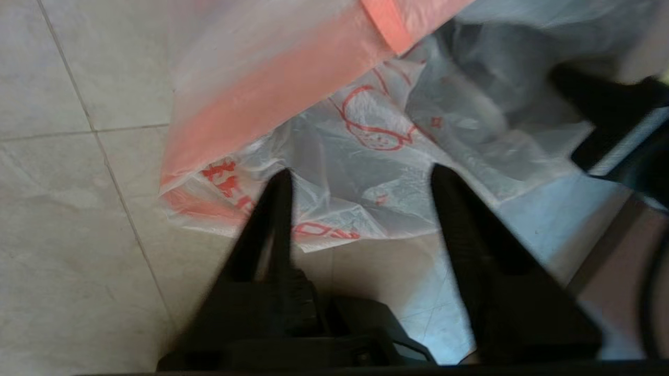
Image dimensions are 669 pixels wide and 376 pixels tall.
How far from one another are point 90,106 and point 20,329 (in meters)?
0.392

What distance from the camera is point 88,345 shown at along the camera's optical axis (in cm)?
56.9

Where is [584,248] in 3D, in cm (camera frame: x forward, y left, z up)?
(100.8, -76.4, -17.0)

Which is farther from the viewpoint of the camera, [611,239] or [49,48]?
[611,239]

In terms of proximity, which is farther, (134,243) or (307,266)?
(307,266)

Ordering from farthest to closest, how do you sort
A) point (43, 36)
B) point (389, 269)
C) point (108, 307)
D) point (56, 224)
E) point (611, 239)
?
point (611, 239) > point (389, 269) > point (108, 307) > point (56, 224) > point (43, 36)

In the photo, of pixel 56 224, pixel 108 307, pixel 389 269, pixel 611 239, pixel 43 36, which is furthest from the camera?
pixel 611 239

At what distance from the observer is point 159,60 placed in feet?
1.200

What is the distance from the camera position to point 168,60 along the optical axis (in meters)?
0.369

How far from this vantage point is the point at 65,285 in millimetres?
493

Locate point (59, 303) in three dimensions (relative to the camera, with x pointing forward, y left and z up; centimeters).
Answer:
(50.6, 41.0, -16.6)

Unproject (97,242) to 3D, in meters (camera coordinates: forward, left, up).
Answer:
(0.470, 0.327, -0.070)

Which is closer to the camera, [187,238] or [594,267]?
[187,238]

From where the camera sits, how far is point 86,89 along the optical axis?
0.362 meters

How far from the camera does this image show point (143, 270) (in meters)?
0.520

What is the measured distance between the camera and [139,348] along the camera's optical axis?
0.609m

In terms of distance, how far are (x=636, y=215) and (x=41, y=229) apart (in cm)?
130.5

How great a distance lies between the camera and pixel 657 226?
0.881 metres

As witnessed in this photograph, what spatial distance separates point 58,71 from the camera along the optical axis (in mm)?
346

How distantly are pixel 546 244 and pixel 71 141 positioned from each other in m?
1.047

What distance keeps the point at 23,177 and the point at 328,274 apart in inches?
18.77

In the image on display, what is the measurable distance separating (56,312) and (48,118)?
323 mm

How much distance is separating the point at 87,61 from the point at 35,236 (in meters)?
0.253
